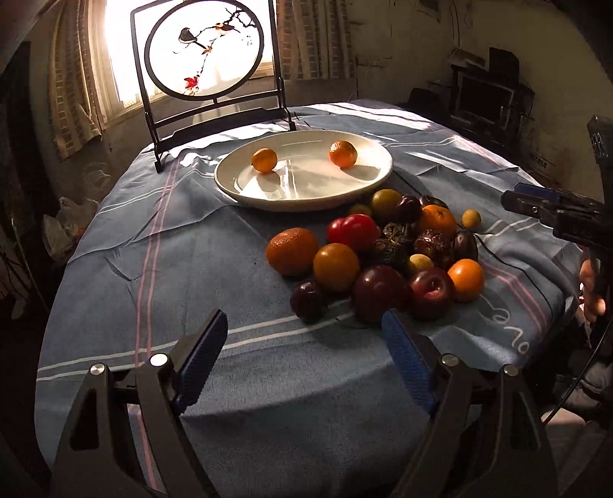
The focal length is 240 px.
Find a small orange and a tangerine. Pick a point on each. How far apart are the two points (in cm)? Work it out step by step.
Small orange: at (292, 249), depth ≈ 18.8 cm
Tangerine: at (335, 263), depth ≈ 16.9 cm
Gap across the image ≈ 3.3 cm
Depth gap = 18.8 - 16.9 = 1.9 cm
Straight-line distance = sqrt(gap across the image^2 + depth gap^2) = sqrt(3.3^2 + 1.9^2) = 3.8 cm
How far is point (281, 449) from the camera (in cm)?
9.6
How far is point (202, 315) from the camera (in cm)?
18.0
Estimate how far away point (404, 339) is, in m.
0.086
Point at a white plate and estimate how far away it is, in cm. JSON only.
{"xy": [305, 180], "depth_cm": 31.9}
